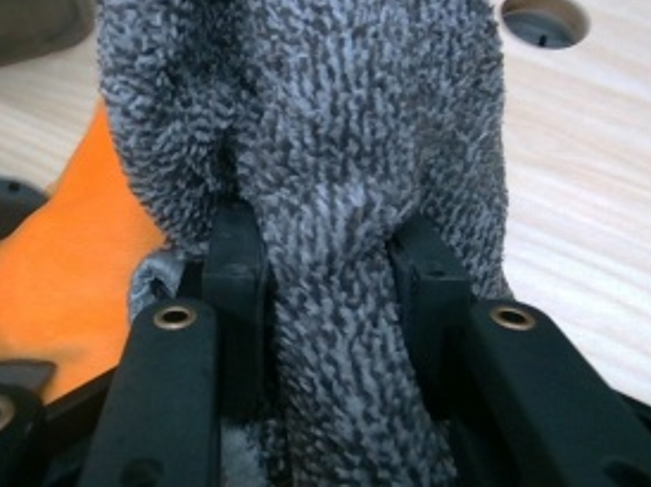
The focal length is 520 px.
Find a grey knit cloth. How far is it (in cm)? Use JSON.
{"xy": [300, 62], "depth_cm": 7.4}
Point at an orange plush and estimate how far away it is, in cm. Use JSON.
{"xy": [29, 300], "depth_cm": 10.4}
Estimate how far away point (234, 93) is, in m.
0.082
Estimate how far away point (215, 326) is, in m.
0.067
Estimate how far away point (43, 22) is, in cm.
28.1
